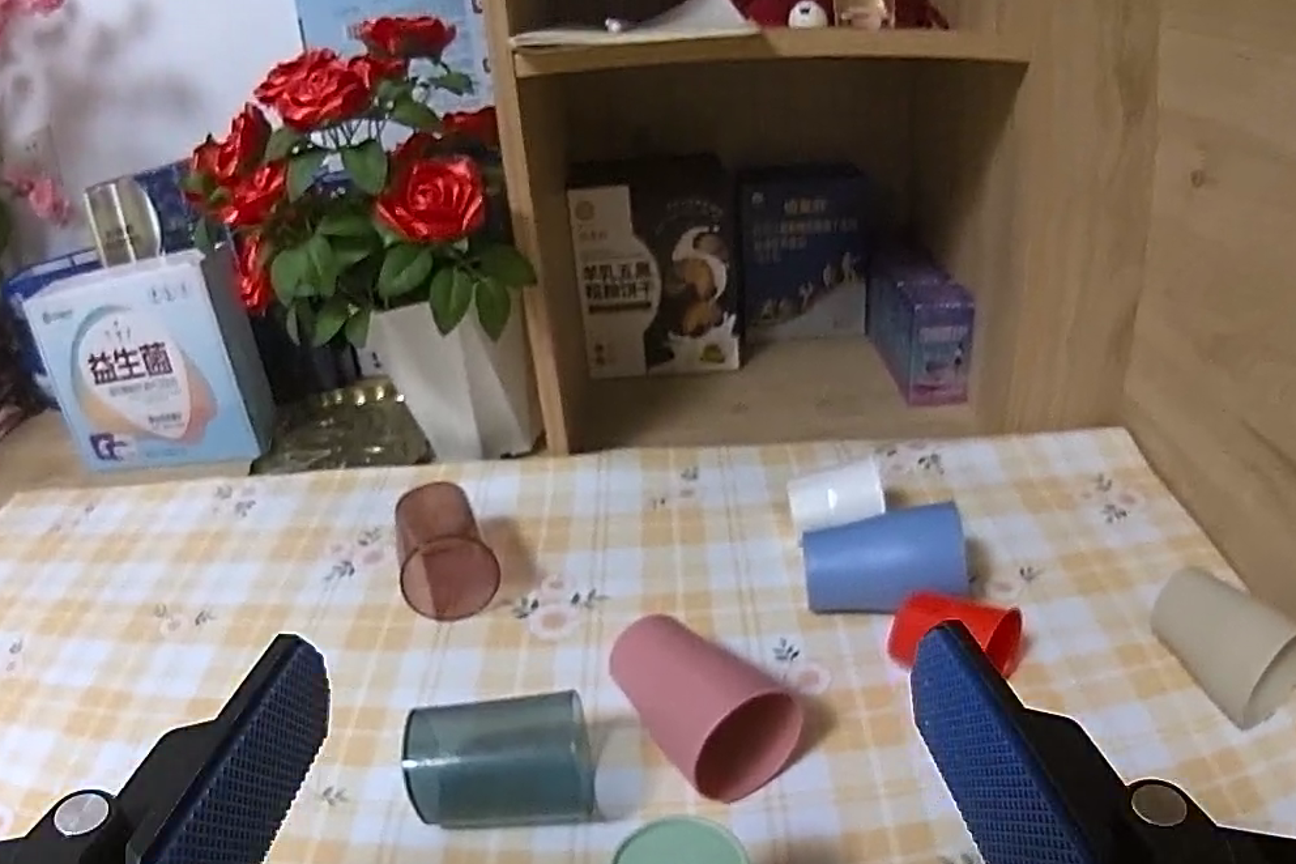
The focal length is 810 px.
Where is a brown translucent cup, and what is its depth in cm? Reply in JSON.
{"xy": [444, 566], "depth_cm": 53.3}
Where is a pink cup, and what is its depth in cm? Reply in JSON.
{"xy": [708, 706], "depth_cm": 38.2}
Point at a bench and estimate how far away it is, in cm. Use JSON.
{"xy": [1124, 481], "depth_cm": 60.3}
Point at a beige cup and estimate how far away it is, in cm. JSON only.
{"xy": [1231, 645], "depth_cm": 36.5}
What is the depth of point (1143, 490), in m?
0.589
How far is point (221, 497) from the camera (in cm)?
73.0
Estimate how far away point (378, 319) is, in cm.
67.3
